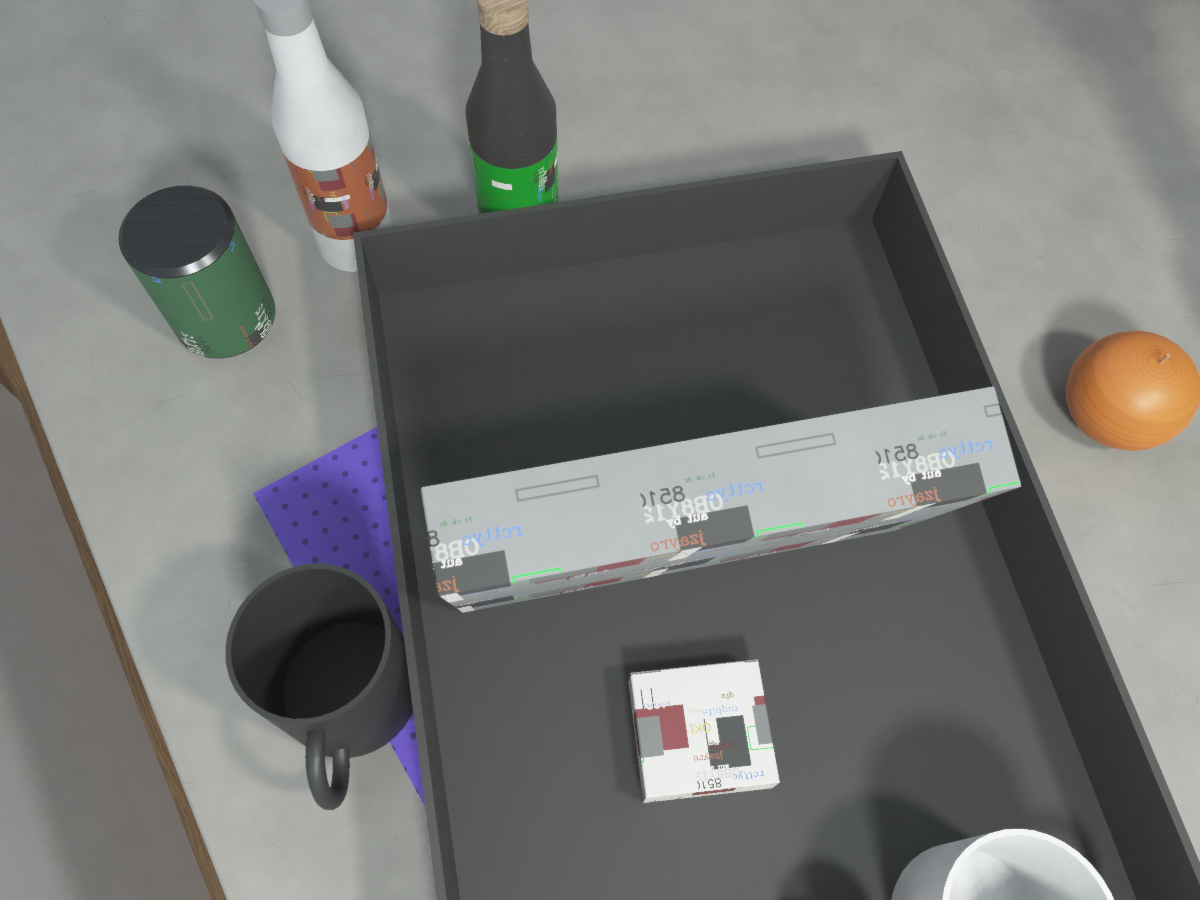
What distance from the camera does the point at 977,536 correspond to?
70.1 cm

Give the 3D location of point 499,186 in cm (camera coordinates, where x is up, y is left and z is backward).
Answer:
(18.1, 6.9, -70.3)

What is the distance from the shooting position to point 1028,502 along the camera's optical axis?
64.9cm

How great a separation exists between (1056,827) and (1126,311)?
394mm

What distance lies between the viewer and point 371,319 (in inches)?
26.76

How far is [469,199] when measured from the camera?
0.817m

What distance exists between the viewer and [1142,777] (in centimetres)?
57.7

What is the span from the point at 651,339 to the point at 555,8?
351 millimetres

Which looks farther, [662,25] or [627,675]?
[662,25]

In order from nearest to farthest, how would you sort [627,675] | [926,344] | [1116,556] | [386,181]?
[627,675], [1116,556], [926,344], [386,181]

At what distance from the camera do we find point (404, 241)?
72.1 centimetres

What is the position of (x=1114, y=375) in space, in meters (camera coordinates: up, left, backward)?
(0.049, -0.342, -0.682)

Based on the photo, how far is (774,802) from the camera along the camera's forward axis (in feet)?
2.047

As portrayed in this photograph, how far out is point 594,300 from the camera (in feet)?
2.544

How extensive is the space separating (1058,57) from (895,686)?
1.933 ft

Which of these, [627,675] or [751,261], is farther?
[751,261]

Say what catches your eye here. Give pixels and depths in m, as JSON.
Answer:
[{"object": "mug", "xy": [320, 667], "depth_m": 0.651}]

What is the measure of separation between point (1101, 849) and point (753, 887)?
212 millimetres
